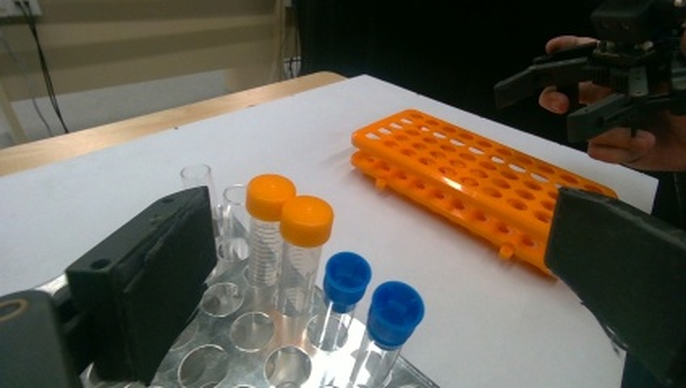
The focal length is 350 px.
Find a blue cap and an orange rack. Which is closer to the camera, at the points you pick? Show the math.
Blue cap: pixel (397, 311), depth ≈ 11.5 cm
Orange rack: pixel (478, 181), depth ≈ 32.1 cm
Compare the depths: 11.5 < 32.1
Closer to the camera: blue cap
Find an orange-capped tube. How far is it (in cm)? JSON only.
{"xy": [308, 212], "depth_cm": 13.7}
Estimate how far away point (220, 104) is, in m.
0.562
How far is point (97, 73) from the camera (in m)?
1.338
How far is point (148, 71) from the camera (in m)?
1.463
